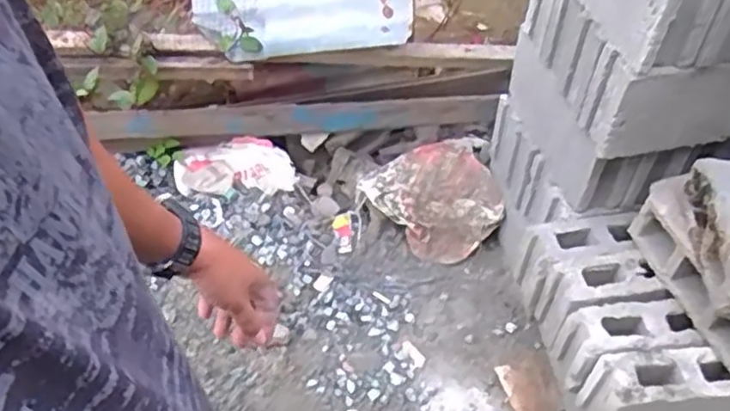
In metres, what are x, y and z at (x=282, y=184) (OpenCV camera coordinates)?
(-0.212, -0.054, 1.761)

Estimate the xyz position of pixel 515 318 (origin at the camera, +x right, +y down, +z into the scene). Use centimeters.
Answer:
(35.8, 26.8, 163.2)

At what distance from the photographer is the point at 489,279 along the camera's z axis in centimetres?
172.9

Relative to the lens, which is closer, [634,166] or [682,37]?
[682,37]

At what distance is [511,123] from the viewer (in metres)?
1.56

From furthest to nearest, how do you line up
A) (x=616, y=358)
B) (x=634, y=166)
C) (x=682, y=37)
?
(x=634, y=166), (x=616, y=358), (x=682, y=37)

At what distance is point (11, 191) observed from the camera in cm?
23.8

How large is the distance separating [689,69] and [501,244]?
2.531ft

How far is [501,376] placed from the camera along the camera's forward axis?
151.4 centimetres

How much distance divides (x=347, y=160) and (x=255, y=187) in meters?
0.25

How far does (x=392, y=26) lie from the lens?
1.36 metres

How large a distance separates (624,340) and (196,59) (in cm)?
100.1

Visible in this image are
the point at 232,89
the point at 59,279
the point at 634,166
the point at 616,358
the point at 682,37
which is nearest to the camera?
the point at 59,279

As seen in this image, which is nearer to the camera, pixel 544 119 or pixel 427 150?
pixel 544 119

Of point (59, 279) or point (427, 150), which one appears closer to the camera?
point (59, 279)

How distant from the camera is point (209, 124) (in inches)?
67.33

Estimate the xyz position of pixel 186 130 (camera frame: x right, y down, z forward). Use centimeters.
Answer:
(-44.5, -18.8, 171.5)

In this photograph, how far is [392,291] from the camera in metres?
1.65

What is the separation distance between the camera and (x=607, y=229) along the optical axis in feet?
4.40

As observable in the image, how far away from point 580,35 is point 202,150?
3.338 ft

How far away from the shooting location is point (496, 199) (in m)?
1.69

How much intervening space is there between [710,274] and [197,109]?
1173 mm

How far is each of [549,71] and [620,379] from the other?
22.95 inches
